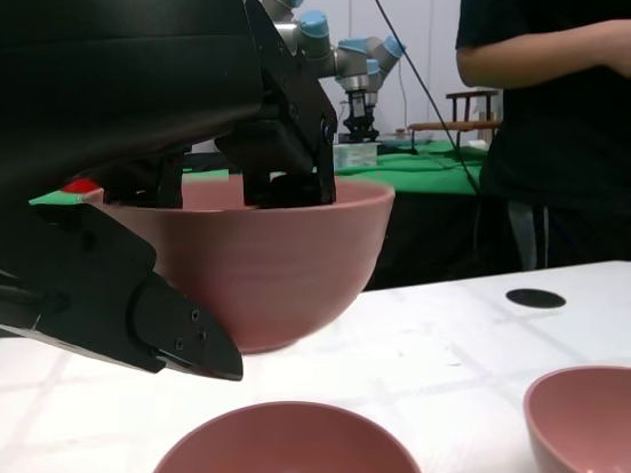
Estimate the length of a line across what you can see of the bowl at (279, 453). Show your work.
Actual size ~ 11.1 cm
Edge pixels: (169, 453), (407, 453)
Apparent size = 407 - 169 = 238 px
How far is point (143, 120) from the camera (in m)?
0.073
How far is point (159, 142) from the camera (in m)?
0.078
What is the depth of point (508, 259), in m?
0.868
